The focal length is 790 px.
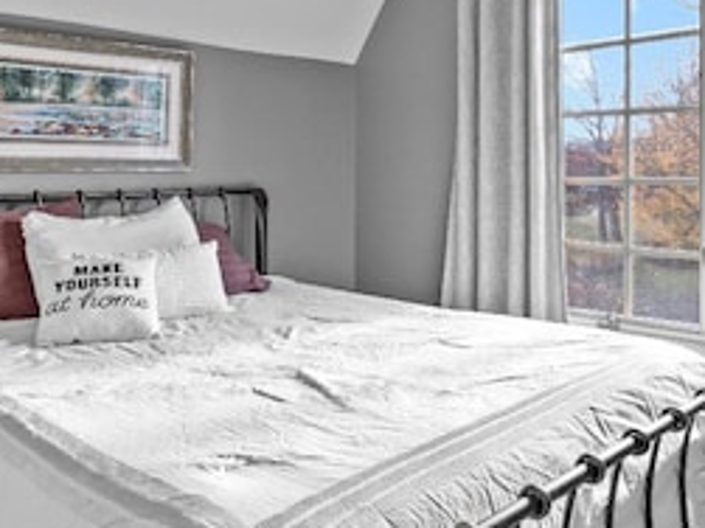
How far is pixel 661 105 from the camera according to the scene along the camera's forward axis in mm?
2993

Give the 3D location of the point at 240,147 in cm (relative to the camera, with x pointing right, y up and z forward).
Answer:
(-52, 56, 370)

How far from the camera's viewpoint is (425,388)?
1.81m

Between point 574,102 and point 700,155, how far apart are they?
2.03ft

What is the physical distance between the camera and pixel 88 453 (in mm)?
1423

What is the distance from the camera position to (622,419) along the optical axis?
5.57 feet

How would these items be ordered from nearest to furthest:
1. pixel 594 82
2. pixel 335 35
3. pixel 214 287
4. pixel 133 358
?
pixel 133 358 < pixel 214 287 < pixel 594 82 < pixel 335 35

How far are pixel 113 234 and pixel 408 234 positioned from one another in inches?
65.2

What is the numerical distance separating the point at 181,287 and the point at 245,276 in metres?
0.52

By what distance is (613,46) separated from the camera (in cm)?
313

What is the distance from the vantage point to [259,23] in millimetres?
3600

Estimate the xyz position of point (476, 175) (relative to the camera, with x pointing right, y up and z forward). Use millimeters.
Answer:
(554, 401, 3446)

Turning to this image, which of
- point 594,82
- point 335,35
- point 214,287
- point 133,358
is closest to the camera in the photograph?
point 133,358

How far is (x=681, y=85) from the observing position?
293 centimetres

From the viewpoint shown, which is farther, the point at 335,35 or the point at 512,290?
the point at 335,35

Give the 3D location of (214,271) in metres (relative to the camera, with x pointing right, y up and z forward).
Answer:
(-0.47, -0.01, 2.74)

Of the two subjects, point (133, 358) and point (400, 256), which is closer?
point (133, 358)

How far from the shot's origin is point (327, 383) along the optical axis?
184 cm

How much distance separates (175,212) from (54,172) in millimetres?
592

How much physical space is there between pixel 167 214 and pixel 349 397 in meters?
1.38

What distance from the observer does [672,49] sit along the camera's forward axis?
9.67 feet

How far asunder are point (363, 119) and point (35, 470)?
2.97 metres

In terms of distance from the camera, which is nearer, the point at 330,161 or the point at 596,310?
the point at 596,310
